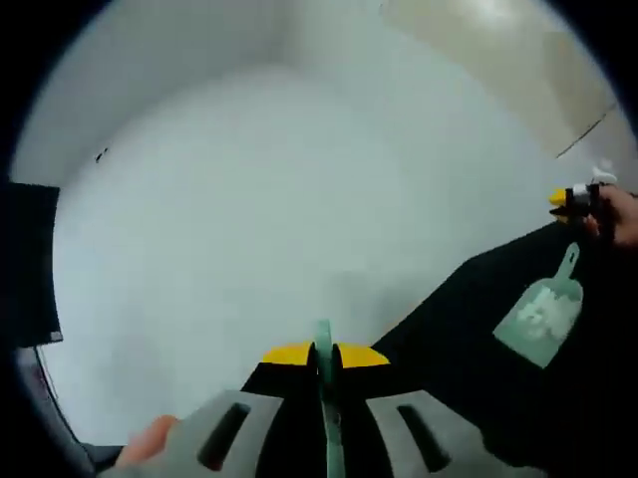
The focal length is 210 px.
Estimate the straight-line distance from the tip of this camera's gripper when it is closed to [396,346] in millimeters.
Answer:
455

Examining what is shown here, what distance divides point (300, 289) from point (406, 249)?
0.391m

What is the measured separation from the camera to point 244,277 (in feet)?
2.005

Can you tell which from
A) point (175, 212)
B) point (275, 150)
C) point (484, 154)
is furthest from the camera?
point (275, 150)

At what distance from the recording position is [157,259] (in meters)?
0.571

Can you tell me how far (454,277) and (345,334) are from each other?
17.24 inches

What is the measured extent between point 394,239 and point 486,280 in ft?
1.169

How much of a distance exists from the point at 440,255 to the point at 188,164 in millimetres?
1067

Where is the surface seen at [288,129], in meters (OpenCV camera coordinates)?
(-0.154, -0.487, 0.783)

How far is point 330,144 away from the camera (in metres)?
0.786

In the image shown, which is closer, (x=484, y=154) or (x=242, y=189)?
(x=484, y=154)

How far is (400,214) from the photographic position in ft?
2.447

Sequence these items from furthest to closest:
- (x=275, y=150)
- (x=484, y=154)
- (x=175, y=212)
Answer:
(x=275, y=150) > (x=175, y=212) > (x=484, y=154)

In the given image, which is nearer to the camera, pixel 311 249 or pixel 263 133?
pixel 311 249

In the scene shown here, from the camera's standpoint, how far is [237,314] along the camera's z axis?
0.578 metres

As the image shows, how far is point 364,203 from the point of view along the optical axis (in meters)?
0.734

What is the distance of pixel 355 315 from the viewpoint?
62.9cm

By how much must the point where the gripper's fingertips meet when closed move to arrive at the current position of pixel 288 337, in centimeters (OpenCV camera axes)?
(-10.7, 22.4, 46.0)

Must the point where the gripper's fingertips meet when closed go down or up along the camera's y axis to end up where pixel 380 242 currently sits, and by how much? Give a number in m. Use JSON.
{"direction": "up", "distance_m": 0.061}

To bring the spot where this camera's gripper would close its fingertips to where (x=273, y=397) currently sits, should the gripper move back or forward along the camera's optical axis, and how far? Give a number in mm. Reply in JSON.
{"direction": "back", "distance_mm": 68}

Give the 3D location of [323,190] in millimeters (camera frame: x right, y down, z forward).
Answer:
(-6, -193, 725)

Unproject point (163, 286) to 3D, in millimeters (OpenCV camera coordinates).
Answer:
(-549, 139, 553)

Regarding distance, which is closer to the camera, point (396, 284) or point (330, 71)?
point (396, 284)

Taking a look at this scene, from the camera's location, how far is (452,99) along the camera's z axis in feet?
1.448

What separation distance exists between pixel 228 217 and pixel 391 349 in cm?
63.8

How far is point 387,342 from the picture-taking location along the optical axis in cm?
54.3

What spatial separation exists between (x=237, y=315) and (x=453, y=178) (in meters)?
0.851
